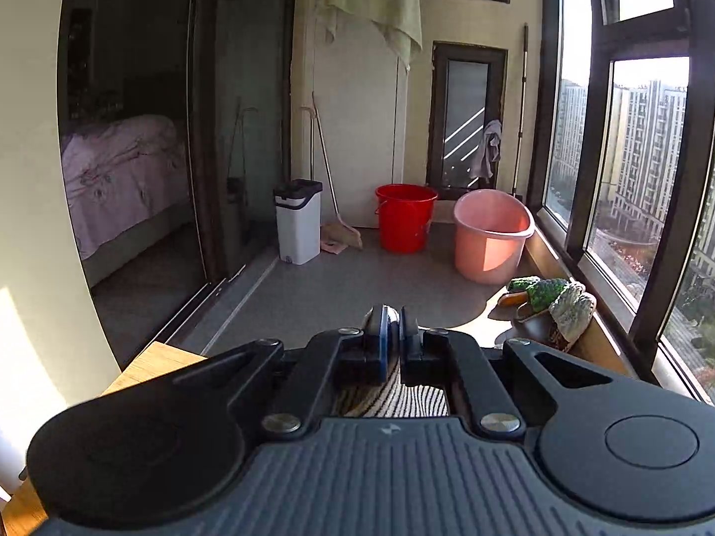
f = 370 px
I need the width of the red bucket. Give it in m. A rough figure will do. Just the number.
0.3

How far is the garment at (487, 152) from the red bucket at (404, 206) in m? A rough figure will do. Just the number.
0.7

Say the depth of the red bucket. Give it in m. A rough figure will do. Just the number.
2.0

